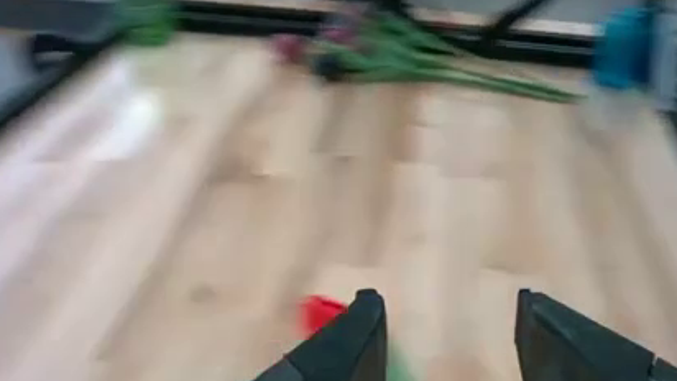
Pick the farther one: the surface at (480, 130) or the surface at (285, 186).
the surface at (480, 130)
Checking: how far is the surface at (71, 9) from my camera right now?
3276 mm
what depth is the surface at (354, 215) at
488 mm
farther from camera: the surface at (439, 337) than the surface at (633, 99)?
no
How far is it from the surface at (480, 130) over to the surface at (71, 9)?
3287 mm
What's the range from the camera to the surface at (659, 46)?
657 mm
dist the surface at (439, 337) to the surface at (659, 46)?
535 mm
